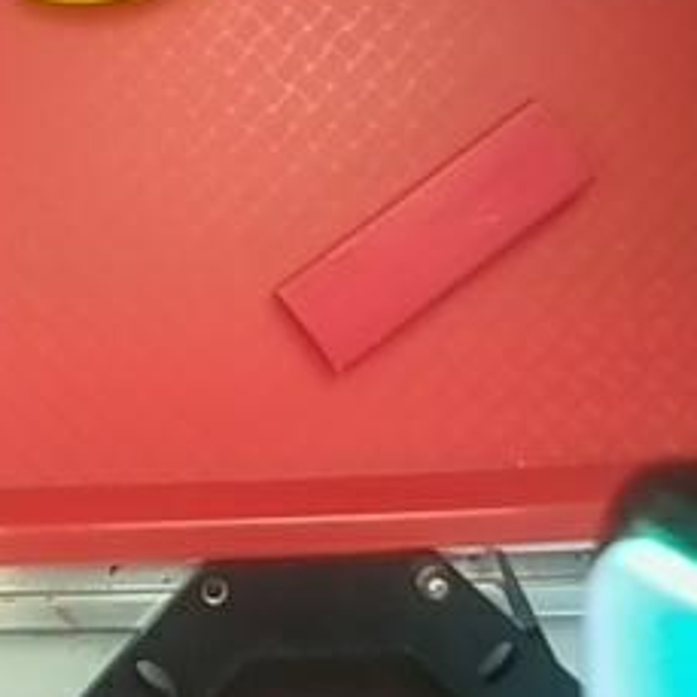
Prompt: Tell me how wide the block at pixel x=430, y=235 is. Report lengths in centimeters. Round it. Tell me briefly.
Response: Side to side, the width of the block at pixel x=430, y=235 is about 3 cm.

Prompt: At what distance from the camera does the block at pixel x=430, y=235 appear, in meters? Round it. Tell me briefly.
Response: The block at pixel x=430, y=235 has a depth from the camera of 0.28 m.

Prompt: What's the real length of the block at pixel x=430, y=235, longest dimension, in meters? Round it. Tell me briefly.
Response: The maximum extent of the block at pixel x=430, y=235 is roughly 0.09 m.

